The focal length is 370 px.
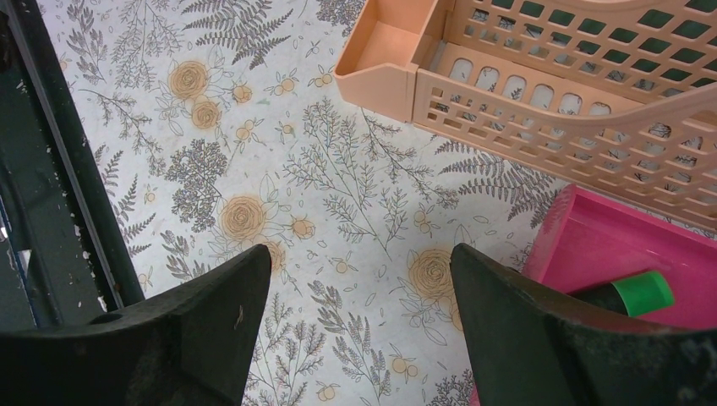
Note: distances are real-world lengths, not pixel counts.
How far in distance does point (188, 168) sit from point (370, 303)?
0.204 m

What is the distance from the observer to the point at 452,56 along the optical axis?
0.318m

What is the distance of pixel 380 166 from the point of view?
0.314 metres

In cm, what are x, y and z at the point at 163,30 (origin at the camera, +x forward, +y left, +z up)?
(35.9, 19.7, 17.6)

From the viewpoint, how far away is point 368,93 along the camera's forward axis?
28.9 centimetres

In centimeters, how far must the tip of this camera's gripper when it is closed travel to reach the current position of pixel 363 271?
15.6

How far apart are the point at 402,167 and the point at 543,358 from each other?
24.7 centimetres

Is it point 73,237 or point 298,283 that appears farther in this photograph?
point 73,237

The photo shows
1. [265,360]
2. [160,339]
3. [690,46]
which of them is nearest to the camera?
[160,339]

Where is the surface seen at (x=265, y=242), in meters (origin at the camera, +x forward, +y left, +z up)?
(0.314, 0.083, -0.030)

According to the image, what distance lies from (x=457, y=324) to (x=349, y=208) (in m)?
0.128

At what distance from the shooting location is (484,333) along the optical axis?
0.109 m

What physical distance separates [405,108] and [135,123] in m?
0.256

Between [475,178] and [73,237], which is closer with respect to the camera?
[475,178]

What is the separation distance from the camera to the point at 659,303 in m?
0.250

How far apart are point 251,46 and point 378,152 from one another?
162 mm

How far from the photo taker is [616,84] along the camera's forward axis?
0.285 m

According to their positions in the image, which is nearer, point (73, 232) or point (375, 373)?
point (375, 373)

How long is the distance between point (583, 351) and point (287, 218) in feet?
0.903

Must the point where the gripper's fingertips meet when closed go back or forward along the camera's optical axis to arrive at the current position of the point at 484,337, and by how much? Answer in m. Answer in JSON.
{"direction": "back", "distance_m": 0.039}

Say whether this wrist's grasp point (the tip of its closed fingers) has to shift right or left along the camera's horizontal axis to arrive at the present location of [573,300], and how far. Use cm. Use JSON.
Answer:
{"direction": "right", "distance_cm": 5.0}

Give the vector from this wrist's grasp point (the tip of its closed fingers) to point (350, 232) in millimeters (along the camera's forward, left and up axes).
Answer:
(159, 9, -3)

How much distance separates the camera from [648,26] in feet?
0.742

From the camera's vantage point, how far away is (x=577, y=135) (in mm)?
225

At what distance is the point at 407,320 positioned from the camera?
0.958 feet

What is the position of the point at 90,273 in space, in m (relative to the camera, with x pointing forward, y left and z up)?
(0.325, 0.244, -0.060)

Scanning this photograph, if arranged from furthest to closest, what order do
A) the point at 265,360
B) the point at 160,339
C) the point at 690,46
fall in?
the point at 265,360
the point at 690,46
the point at 160,339
